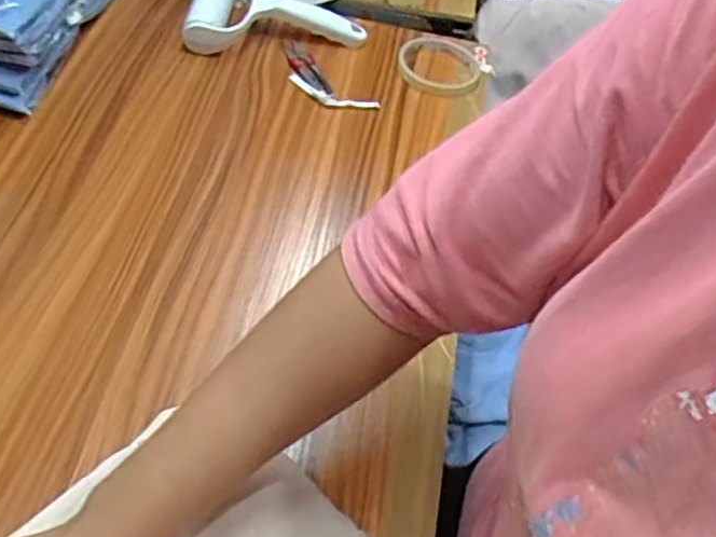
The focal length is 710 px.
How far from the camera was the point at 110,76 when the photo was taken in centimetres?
69.4

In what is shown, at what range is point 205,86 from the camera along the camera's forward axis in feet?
2.341

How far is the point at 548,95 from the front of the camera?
299 millimetres

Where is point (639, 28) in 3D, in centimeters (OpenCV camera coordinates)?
(10.3, -8.8, 25.7)

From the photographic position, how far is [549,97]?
29.7 cm

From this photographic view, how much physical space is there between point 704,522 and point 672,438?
0.024 meters

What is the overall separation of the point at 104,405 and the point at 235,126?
30.2cm

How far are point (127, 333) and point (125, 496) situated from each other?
187mm

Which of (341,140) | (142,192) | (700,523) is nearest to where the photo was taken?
(700,523)

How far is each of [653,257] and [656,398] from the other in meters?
0.044

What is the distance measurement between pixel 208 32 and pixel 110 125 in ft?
0.472

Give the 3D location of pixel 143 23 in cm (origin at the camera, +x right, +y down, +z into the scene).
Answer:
(-24.2, -27.7, 76.5)

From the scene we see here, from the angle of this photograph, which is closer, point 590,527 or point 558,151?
point 590,527

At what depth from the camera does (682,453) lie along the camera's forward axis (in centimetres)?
22.4

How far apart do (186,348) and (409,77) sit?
0.387 m

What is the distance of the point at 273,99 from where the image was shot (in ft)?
2.341

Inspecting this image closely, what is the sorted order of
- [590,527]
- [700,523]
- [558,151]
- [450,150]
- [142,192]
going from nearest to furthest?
[700,523] < [590,527] < [558,151] < [450,150] < [142,192]

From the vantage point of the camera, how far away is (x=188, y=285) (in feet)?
1.860

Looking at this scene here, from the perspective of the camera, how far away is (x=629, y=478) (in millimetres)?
241

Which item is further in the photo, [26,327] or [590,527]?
[26,327]

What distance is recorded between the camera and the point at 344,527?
17.99 inches

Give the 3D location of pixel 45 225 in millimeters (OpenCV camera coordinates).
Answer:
(-263, -36, 586)
